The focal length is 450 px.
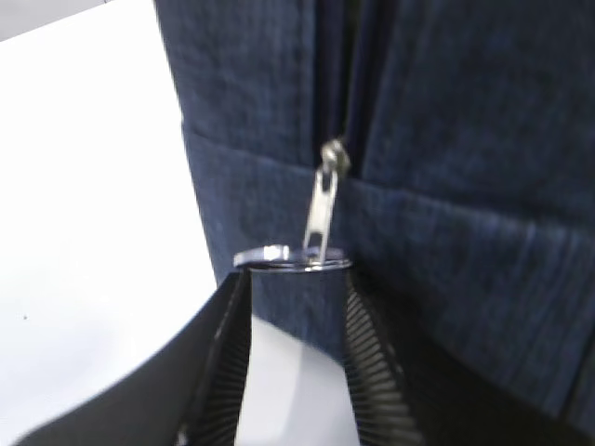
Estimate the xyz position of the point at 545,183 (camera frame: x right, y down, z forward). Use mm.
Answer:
(41, -4, 78)

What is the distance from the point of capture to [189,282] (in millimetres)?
202

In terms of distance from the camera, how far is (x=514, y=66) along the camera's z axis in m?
0.066

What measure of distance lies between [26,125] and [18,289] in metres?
0.203

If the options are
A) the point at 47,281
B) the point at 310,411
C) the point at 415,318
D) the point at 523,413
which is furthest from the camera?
the point at 47,281

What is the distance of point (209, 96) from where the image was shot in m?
0.100

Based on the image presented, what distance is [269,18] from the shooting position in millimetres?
83

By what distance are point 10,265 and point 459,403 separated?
0.781 feet

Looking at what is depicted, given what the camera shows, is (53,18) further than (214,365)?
Yes

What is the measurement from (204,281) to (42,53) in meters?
0.465

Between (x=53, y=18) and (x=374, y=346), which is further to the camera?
(x=53, y=18)

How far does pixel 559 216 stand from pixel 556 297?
0.75 inches

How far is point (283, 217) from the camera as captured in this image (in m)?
0.114

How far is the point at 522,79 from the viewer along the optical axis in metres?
0.066

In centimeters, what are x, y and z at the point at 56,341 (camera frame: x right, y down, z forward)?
(-10.0, 5.6, 18.9)

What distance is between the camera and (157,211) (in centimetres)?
24.8

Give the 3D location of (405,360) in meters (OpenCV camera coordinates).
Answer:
(0.018, 0.026, 0.078)

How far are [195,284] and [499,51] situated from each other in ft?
0.540

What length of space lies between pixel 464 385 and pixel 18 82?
52.0cm

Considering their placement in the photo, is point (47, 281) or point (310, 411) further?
point (47, 281)

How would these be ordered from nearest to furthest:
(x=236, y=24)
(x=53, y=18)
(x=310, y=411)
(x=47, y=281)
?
(x=236, y=24) < (x=310, y=411) < (x=47, y=281) < (x=53, y=18)

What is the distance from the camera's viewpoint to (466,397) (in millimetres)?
66

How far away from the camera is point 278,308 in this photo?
0.486 feet
